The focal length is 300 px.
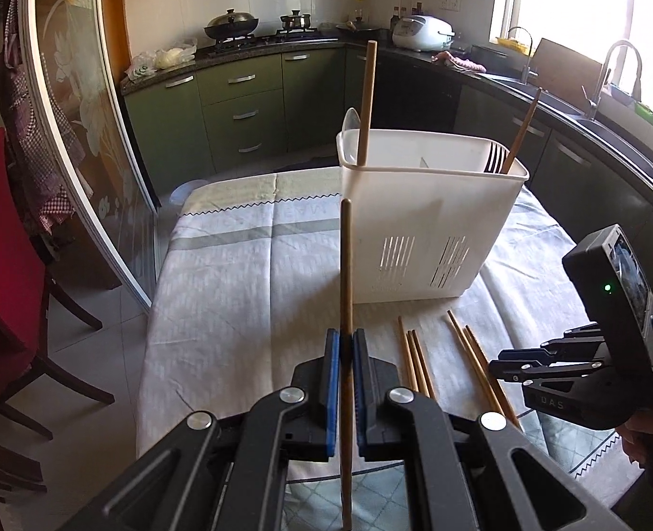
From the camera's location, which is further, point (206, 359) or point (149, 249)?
point (149, 249)

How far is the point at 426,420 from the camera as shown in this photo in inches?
2.64

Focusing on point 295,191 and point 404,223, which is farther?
point 295,191

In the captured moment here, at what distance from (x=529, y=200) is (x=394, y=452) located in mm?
519

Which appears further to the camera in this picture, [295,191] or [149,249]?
[149,249]

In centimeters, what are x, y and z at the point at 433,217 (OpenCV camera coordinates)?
(7.8, -3.6, 20.6)

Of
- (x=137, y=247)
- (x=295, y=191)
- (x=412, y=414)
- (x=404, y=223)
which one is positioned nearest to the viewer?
(x=412, y=414)

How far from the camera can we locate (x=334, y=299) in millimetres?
303

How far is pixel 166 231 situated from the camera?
1.451 m

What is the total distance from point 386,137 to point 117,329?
53.33 inches

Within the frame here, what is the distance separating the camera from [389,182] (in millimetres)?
181

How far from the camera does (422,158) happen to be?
22.9 cm

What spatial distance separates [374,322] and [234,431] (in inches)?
8.83

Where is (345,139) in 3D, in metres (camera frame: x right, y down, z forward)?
(0.014, -0.097, 0.213)

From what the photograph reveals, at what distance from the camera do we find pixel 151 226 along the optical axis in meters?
1.386

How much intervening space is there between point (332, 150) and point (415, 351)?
1.864 metres

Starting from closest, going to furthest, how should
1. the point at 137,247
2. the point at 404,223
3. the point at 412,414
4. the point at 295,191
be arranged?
the point at 412,414 → the point at 404,223 → the point at 295,191 → the point at 137,247

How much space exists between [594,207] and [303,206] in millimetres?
845

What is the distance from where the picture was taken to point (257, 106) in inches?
58.11

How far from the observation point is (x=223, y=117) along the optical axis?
4.699 ft

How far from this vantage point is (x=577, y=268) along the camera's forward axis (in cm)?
11.2

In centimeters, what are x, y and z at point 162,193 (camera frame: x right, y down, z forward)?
(-100.9, -43.5, 157.1)

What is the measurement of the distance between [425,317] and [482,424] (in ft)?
0.756
